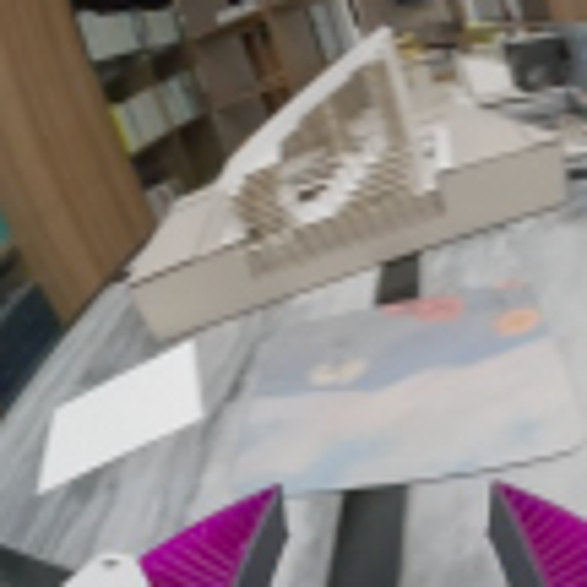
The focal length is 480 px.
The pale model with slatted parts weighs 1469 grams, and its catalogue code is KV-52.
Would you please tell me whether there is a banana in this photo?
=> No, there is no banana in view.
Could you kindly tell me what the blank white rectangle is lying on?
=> The grey marbled tabletop
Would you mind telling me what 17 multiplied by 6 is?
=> 102
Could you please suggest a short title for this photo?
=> Gripper over a cluttered marbled tabletop
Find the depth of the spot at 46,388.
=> 0.593 meters
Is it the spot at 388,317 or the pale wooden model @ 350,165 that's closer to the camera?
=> the spot at 388,317
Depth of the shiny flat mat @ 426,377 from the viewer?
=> 0.358 meters
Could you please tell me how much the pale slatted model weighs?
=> The pale slatted model weighs 1469 grams.
